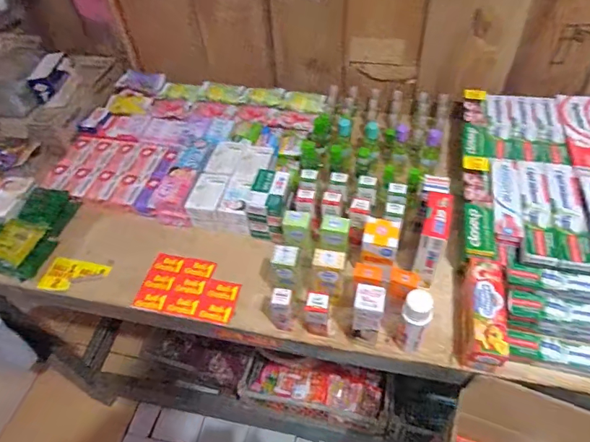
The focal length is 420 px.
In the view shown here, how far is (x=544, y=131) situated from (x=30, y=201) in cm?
100.4

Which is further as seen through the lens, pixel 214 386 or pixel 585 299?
pixel 214 386

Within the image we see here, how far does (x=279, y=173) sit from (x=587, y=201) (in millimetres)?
540

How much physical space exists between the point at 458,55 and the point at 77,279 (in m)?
0.91

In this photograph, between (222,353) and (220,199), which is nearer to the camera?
(220,199)

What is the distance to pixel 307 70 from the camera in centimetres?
109.1

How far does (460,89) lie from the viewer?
38.41 inches

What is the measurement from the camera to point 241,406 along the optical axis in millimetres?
1168

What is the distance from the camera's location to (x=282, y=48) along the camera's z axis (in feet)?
3.53

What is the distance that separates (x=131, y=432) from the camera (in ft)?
4.33

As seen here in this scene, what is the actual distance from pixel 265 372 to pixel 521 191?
85.3 cm

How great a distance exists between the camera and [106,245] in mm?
801

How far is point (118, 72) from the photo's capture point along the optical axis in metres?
1.06

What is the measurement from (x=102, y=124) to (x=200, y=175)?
1.134 feet

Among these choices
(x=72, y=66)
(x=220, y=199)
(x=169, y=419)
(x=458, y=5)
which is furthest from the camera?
(x=169, y=419)

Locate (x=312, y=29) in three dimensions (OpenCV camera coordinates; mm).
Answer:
(41, -458, 1008)

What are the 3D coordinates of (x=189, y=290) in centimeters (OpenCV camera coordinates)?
(-18.3, 12.0, 73.3)

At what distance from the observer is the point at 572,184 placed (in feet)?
2.50

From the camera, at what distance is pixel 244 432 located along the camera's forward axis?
132.8 centimetres

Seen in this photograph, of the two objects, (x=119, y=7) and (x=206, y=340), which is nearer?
(x=119, y=7)

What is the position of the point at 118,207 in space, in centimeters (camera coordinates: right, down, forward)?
(-35.1, -2.7, 83.9)

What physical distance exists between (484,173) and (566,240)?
0.18 m

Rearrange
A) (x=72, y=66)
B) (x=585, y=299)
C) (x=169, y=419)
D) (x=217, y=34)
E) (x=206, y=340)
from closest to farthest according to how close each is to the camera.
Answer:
(x=585, y=299)
(x=72, y=66)
(x=217, y=34)
(x=206, y=340)
(x=169, y=419)
